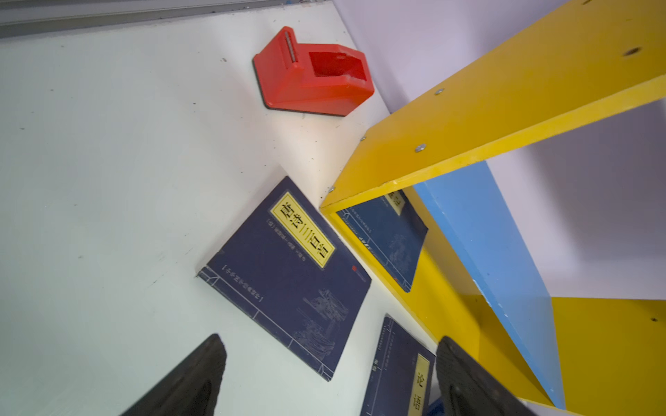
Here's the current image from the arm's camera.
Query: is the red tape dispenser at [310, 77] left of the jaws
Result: Yep
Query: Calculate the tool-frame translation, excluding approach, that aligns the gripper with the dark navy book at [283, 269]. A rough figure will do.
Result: 52 mm to the left, 84 mm down
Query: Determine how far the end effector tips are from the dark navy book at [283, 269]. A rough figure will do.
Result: Roughly 176 mm
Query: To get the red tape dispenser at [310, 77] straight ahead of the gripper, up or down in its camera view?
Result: Up
